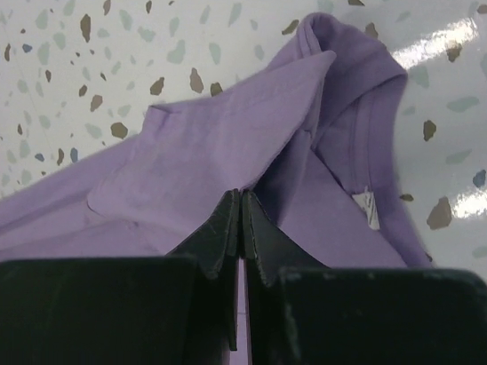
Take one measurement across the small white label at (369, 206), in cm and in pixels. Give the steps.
Physical span ≈ 2.3 cm
Edges: (361, 193), (379, 224)
Span in the image = √((379 - 361)² + (224 - 193)²) = 36 px
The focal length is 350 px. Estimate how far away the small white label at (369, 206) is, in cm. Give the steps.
Depth = focal length · physical span / span in the image = 350 · 2.3 / 36 = 22.4 cm
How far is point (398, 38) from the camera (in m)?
0.216
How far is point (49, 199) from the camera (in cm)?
36.7
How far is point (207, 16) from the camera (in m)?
0.271
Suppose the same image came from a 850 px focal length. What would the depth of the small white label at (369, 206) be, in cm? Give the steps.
Depth = focal length · physical span / span in the image = 850 · 2.3 / 36 = 54.3 cm
